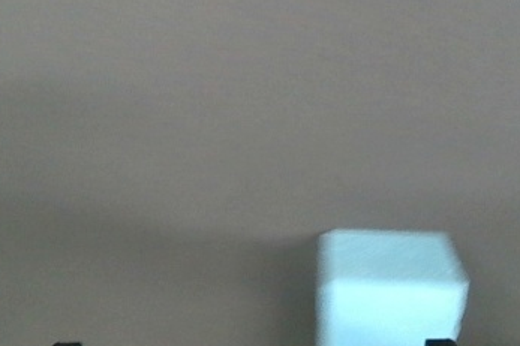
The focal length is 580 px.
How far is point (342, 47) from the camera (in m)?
0.279
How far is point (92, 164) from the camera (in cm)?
30.3
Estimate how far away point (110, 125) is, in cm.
29.8
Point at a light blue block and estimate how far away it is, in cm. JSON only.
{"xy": [394, 288], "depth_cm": 23.7}
